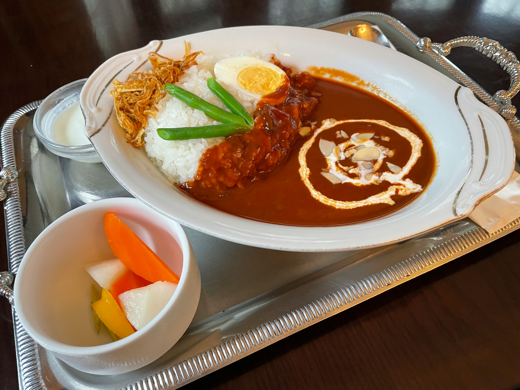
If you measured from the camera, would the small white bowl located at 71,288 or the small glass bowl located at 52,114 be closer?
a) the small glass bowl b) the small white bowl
b) the small white bowl

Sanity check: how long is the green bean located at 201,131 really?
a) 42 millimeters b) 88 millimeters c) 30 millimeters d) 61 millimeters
d) 61 millimeters

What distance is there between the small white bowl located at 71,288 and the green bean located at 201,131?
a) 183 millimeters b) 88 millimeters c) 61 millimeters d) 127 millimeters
d) 127 millimeters

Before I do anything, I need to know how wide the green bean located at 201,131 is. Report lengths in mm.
8 millimeters

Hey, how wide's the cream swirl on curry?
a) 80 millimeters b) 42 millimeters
a) 80 millimeters

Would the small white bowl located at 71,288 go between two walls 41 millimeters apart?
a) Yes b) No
b) No

